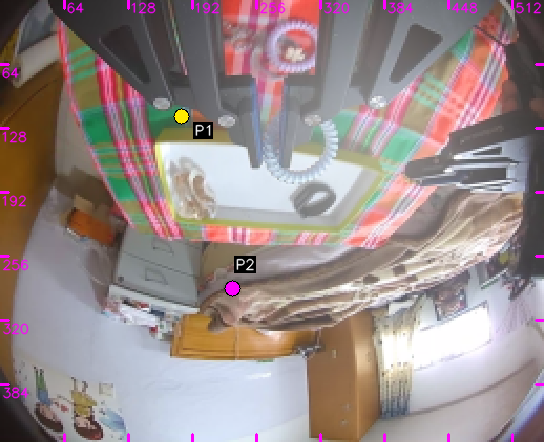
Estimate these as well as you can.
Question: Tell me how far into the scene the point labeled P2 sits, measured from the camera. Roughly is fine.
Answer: roughly 0.73 m

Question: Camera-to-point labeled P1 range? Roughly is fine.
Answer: roughly 0.20 m

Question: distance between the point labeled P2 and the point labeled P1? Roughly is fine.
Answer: roughly 0.65 m

